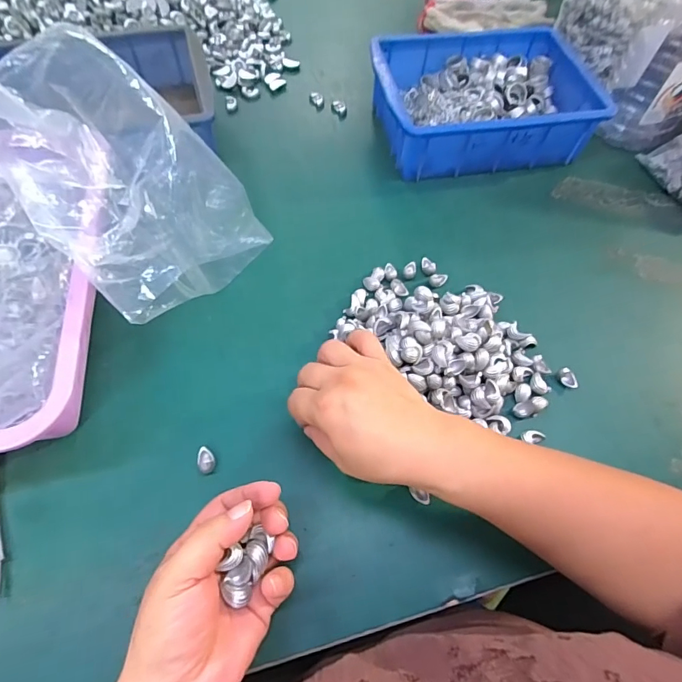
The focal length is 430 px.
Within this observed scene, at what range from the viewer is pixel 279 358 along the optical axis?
38.4cm

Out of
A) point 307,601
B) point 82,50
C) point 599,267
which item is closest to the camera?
point 307,601

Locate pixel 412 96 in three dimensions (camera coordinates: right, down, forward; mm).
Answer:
(90, -307, 545)

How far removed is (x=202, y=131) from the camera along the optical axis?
0.463 m

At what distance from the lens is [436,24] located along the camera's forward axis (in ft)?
2.073

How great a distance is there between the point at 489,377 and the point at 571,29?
0.509 meters

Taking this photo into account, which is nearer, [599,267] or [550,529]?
[550,529]

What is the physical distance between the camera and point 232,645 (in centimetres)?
24.2

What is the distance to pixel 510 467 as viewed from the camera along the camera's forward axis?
260 millimetres

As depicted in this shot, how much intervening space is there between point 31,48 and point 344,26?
1.433 feet

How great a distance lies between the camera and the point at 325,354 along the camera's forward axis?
1.055 feet

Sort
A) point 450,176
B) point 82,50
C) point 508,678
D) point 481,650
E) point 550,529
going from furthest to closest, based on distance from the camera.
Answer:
point 450,176, point 82,50, point 550,529, point 481,650, point 508,678

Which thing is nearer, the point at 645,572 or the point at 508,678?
the point at 508,678

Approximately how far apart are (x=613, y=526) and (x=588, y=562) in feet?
0.087

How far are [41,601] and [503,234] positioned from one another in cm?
51.1

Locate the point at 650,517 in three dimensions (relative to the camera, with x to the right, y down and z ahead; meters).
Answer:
(0.178, 0.101, 0.250)

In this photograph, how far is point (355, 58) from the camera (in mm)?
609

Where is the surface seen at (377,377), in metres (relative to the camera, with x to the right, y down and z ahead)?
(0.025, 0.025, 0.296)

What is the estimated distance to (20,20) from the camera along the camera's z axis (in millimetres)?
518

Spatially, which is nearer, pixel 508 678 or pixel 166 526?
pixel 508 678

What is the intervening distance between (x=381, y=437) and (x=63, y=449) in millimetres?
247

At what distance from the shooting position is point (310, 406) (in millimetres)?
286

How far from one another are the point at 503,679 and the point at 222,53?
70.8 cm
